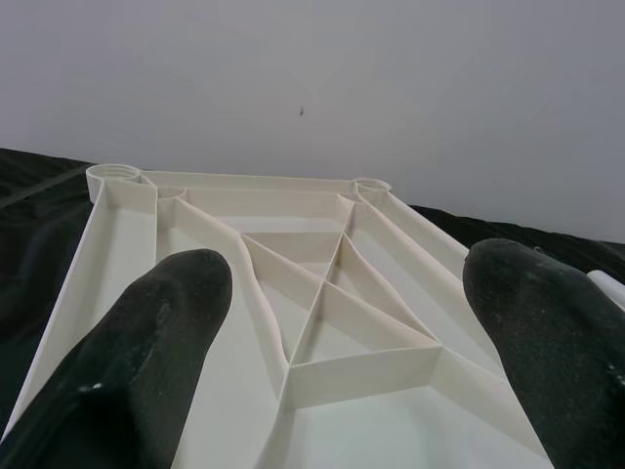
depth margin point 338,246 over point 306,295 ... 72 millimeters.
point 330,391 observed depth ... 223 millimeters.
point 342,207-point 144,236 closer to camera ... Point 144,236.
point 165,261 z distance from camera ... 88 millimeters.
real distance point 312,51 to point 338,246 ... 298 millimeters.
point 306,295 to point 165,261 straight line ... 206 millimeters.
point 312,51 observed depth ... 518 millimeters.
